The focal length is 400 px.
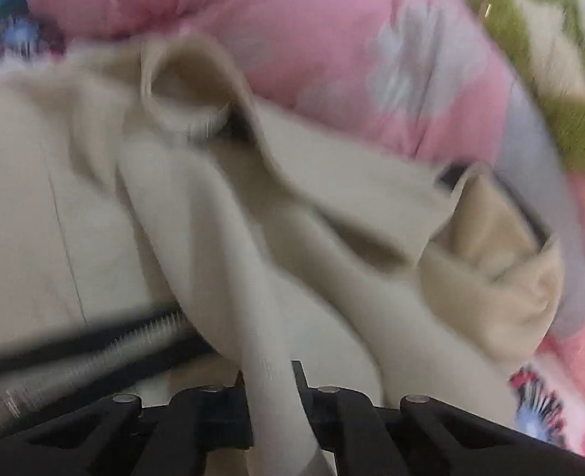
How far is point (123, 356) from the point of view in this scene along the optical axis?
15.1 cm

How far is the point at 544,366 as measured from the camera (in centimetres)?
32.0

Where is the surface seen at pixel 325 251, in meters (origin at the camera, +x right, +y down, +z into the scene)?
(0.015, 0.006, 0.187)

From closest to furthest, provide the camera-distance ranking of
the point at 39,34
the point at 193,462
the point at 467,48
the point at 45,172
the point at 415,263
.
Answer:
the point at 193,462 < the point at 45,172 < the point at 415,263 < the point at 467,48 < the point at 39,34

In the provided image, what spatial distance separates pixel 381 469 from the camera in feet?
0.201

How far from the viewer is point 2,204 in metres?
0.161

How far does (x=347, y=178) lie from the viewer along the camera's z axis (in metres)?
0.241

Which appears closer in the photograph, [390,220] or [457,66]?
[390,220]

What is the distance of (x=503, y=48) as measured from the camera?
10.89 inches

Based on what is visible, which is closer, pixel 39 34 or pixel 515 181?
pixel 515 181

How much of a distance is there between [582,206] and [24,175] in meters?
0.389

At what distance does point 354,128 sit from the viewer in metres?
0.315

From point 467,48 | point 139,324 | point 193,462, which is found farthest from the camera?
point 467,48

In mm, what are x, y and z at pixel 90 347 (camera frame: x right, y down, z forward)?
(-83, 44, 149)

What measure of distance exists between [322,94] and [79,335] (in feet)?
0.805

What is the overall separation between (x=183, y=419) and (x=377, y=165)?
0.212 metres

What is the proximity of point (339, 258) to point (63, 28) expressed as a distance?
0.372 meters

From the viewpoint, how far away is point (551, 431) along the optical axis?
274mm

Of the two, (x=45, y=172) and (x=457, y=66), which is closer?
(x=45, y=172)

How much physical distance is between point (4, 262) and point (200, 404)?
4.95 inches

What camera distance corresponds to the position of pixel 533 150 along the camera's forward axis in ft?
0.900

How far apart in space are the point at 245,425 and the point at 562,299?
1.039 feet

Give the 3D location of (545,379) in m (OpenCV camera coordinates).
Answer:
(0.237, 0.124, 0.310)
